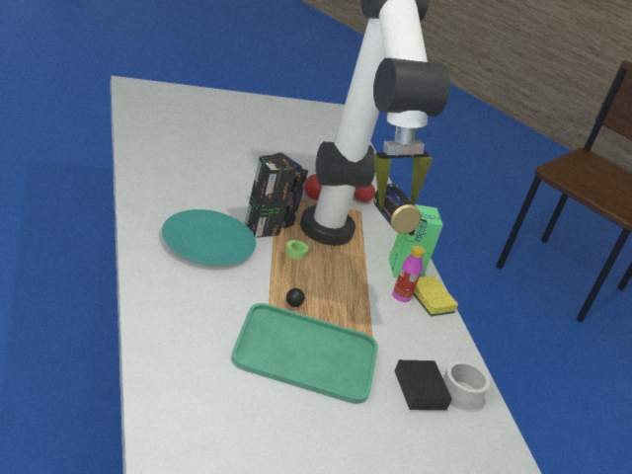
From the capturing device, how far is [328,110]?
9.170 feet

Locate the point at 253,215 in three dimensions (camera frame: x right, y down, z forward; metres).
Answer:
(-0.154, -0.052, 2.082)

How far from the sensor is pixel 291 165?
202.1 centimetres

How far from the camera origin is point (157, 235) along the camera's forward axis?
2001 mm

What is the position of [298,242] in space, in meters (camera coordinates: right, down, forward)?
(-0.042, 0.013, 2.081)

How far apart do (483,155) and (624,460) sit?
196.2 centimetres

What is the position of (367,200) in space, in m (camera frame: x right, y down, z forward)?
(0.142, -0.099, 2.333)

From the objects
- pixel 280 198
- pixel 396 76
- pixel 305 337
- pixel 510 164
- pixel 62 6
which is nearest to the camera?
pixel 396 76

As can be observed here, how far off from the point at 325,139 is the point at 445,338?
899 millimetres

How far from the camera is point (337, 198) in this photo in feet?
6.861

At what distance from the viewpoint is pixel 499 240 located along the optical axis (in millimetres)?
3625

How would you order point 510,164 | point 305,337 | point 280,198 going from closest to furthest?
point 305,337
point 280,198
point 510,164

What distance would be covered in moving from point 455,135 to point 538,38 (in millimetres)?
731

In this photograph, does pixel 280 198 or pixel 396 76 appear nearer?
pixel 396 76

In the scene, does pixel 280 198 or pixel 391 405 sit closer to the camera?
pixel 391 405

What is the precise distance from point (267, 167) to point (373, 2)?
1.479 feet

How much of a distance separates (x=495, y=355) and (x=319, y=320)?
1.287 metres

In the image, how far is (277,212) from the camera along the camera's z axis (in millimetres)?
2071

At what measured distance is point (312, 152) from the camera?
2.525 meters

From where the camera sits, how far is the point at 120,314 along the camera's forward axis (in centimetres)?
174.6

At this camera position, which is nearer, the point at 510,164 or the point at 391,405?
the point at 391,405

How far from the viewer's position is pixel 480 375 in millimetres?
1794

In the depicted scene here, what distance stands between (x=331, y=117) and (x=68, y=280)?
3.293 ft
